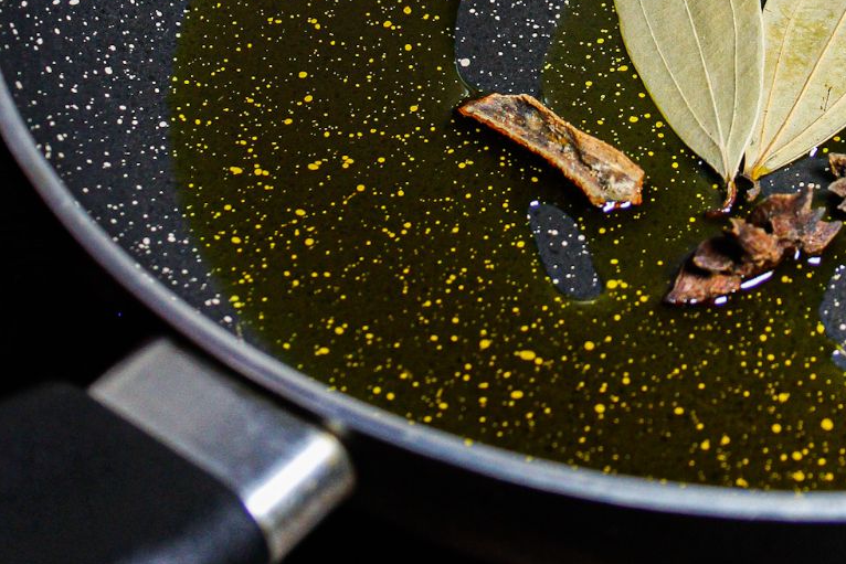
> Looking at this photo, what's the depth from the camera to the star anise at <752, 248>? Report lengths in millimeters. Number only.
400
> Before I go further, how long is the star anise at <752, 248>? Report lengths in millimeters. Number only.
28
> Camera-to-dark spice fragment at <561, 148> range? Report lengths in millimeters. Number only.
420
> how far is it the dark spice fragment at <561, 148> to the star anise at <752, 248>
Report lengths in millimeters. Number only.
38
